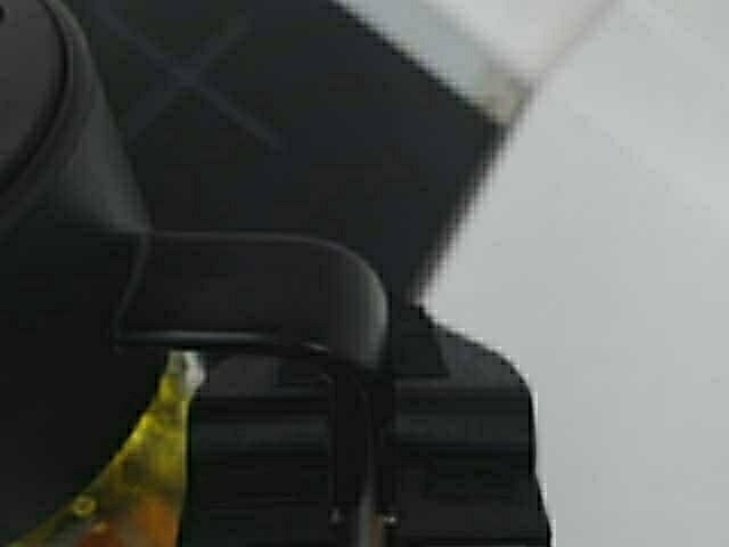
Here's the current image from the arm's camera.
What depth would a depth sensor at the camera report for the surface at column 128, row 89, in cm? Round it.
36 cm
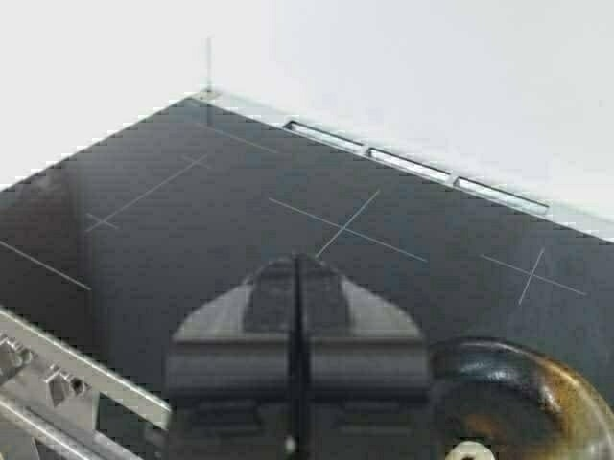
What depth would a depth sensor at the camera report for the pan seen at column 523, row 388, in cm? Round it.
60 cm
